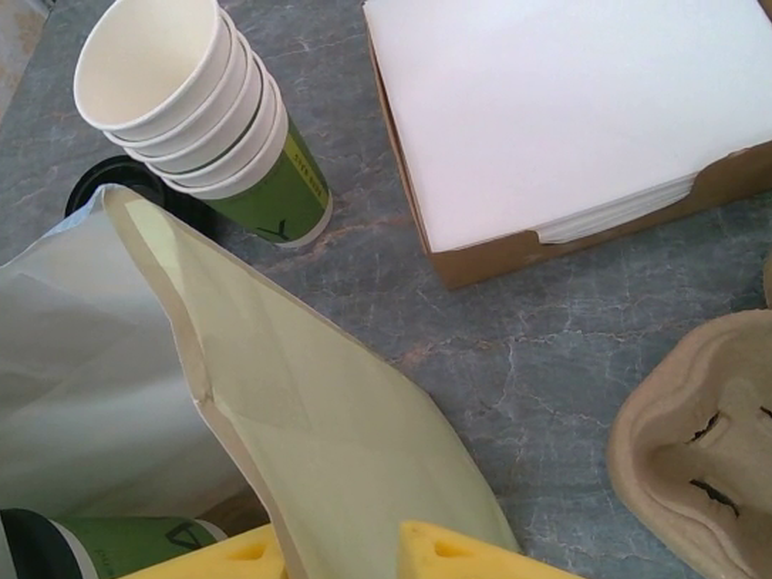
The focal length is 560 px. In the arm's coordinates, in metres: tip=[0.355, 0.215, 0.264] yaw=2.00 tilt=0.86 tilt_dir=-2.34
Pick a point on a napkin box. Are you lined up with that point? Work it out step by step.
Napkin box: at (748, 171)
Where the gripper would land, going straight down: (350, 545)
Gap right in the picture: about 0.135 m
Gap up in the picture: about 0.176 m
Picture right, in the arm's axes = (cos(yaw), sin(yaw)) = (cos(2.00), sin(2.00)) = (-0.416, 0.909)
Picture up, in the arm's axes = (-sin(yaw), cos(yaw)) = (-0.909, -0.416)
Move = gap right * picture right + gap up * picture up = 0.135 * (-0.416, 0.909) + 0.176 * (-0.909, -0.416) = (-0.216, 0.049) m
Goal = tip + move = (0.355, 0.215) + (-0.216, 0.049) = (0.139, 0.264) m
Length of the move = sqrt((-0.216)^2 + 0.049^2) = 0.221 m
Lined up (within 0.02 m)? 0.221 >= 0.02, so no
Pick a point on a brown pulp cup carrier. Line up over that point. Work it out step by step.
Brown pulp cup carrier: at (704, 434)
Where the gripper would land, going straight down: (350, 545)
Gap right in the picture: about 0.091 m
Gap up in the picture: about 0.043 m
Picture right, in the arm's axes = (cos(yaw), sin(yaw)) = (cos(2.00), sin(2.00)) = (-0.416, 0.909)
Picture up, in the arm's axes = (-sin(yaw), cos(yaw)) = (-0.909, -0.416)
Move = gap right * picture right + gap up * picture up = 0.091 * (-0.416, 0.909) + 0.043 * (-0.909, -0.416) = (-0.077, 0.065) m
Goal = tip + move = (0.355, 0.215) + (-0.077, 0.065) = (0.278, 0.280) m
Length of the move = sqrt((-0.077)^2 + 0.065^2) = 0.101 m
Lined up before moving (within 0.02 m)? 0.101 >= 0.02, so no
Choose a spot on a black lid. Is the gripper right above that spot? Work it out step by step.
Black lid: at (125, 171)
Where the gripper would land, going straight down: (350, 545)
Gap right in the picture: about -0.254 m
Gap up in the picture: about 0.257 m
Picture right, in the arm's axes = (cos(yaw), sin(yaw)) = (cos(2.00), sin(2.00)) = (-0.416, 0.909)
Picture up, in the arm's axes = (-sin(yaw), cos(yaw)) = (-0.909, -0.416)
Move = gap right * picture right + gap up * picture up = -0.254 * (-0.416, 0.909) + 0.257 * (-0.909, -0.416) = (-0.128, -0.338) m
Goal = tip + move = (0.355, 0.215) + (-0.128, -0.338) = (0.227, -0.123) m
Length of the move = sqrt((-0.128)^2 + (-0.338)^2) = 0.361 m
Lined up (within 0.02 m)? 0.361 >= 0.02, so no
